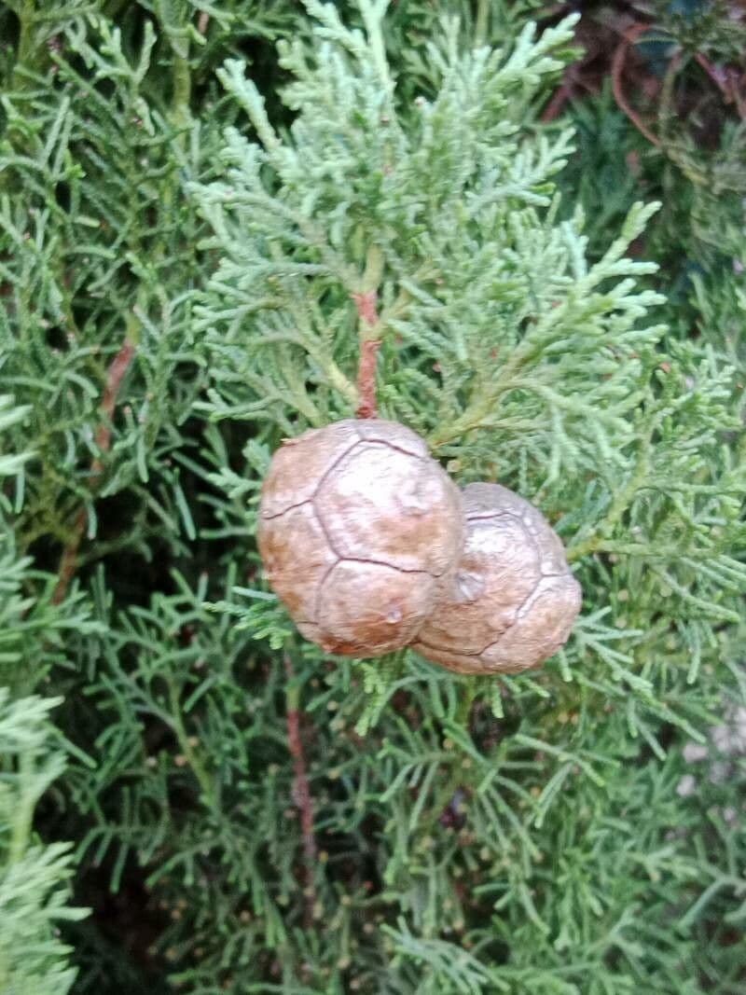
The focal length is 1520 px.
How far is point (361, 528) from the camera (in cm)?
17.8
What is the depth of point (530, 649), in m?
0.19
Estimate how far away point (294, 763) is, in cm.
27.2
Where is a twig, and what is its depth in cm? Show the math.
Location: (300, 786)
Endpoints: (286, 655), (312, 919)
Span in the image = √((312 - 286)² + (919 - 655)²) = 265 px
Real span ≈ 4.7 cm
Depth = focal length × real span / span in the image = 1520 × 4.7 / 265 = 27.0 cm
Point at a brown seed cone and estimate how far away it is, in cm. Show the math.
Location: (359, 534)
Endpoints: (352, 419), (366, 656)
Span in the image = √((366 - 352)² + (656 - 419)²) = 237 px
Real span ≈ 2.8 cm
Depth = focal length × real span / span in the image = 1520 × 2.8 / 237 = 18.0 cm
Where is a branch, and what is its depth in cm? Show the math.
Location: (95, 466)
Endpoints: (58, 604), (128, 341)
Span in the image = √((128 - 58)² + (604 - 341)²) = 272 px
Real span ≈ 4.5 cm
Depth = focal length × real span / span in the image = 1520 × 4.5 / 272 = 25.1 cm
